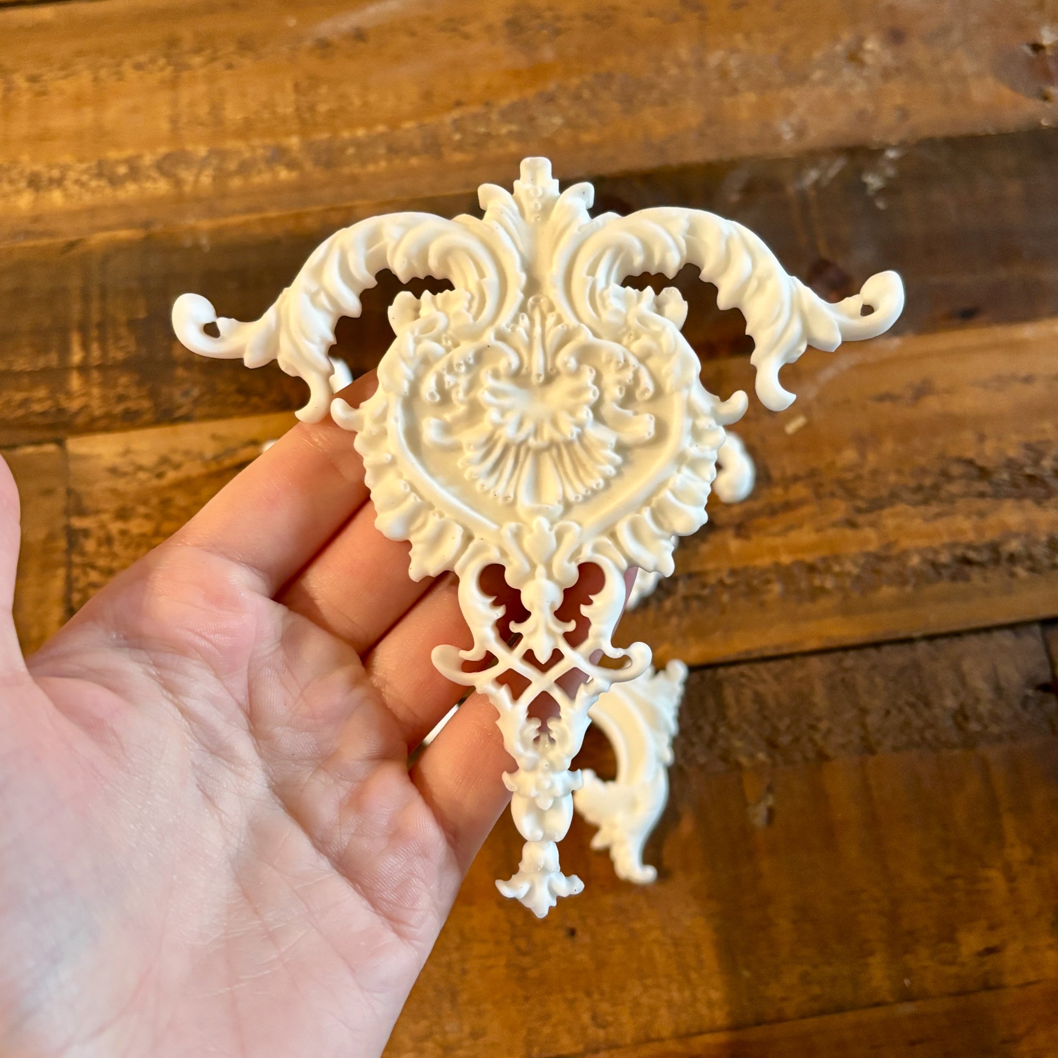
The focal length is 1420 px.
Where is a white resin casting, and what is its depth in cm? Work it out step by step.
Pixel: (538, 428)
Opposite edges: (532, 909), (548, 163)
Span in pixels = √((548 - 532)² + (909 - 163)²) = 746 px
Physical span ≈ 13.8 cm
Depth = focal length · physical span / span in pixels = 1420 · 13.8 / 746 = 26.3 cm
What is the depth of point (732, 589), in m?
0.323
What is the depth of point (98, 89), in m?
0.350
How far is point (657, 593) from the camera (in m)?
0.323
